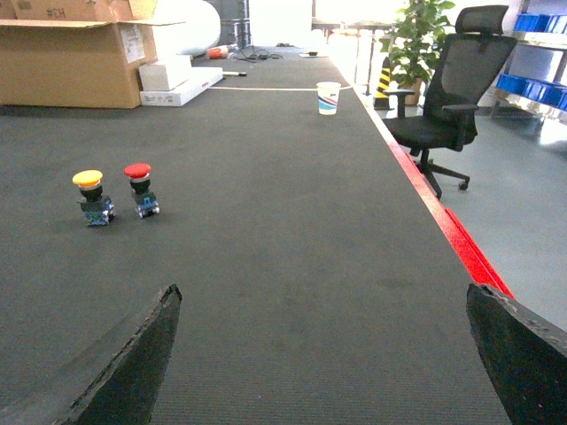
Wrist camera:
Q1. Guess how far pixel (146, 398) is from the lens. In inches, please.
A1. 3.3 inches

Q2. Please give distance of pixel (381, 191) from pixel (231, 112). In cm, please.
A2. 64.1 centimetres

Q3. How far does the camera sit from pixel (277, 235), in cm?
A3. 52.2 centimetres

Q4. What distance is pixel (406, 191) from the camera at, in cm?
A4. 66.2 centimetres

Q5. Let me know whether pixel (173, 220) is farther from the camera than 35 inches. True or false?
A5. False

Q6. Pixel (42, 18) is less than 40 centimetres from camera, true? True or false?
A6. False

